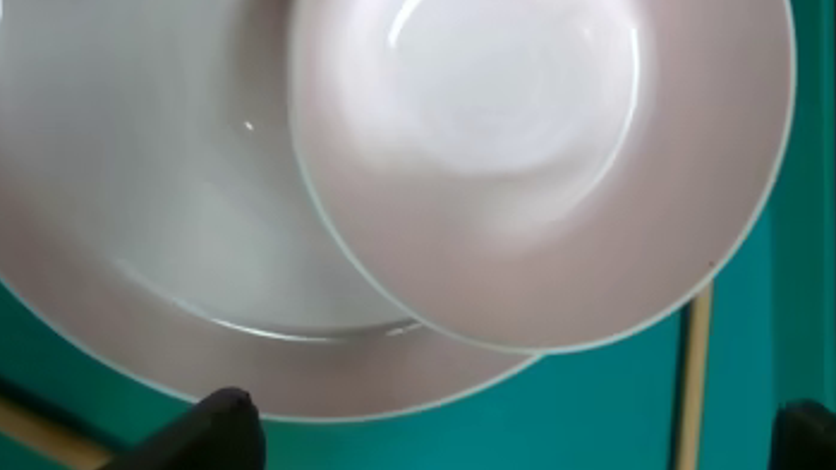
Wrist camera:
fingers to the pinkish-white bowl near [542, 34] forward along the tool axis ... 13.6 cm
